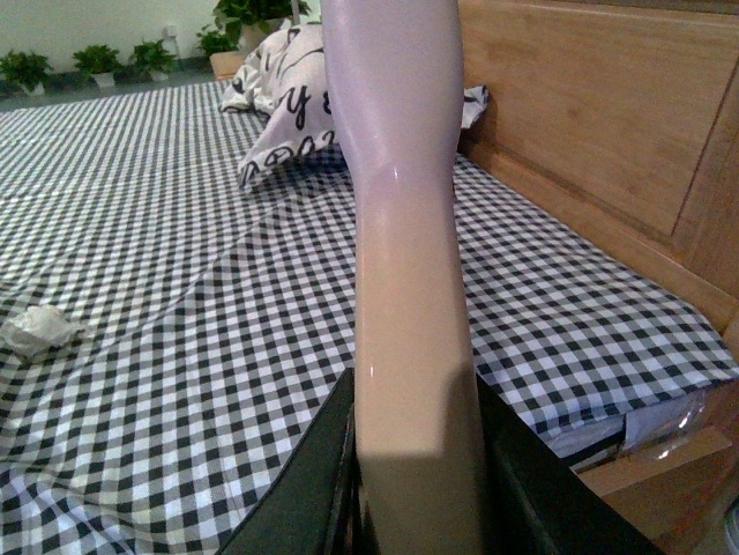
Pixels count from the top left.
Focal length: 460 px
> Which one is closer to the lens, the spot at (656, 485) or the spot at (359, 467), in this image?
The spot at (359, 467)
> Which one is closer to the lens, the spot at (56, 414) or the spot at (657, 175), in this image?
The spot at (56, 414)
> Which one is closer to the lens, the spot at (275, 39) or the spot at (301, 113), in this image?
The spot at (301, 113)
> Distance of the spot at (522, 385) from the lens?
About 0.386m
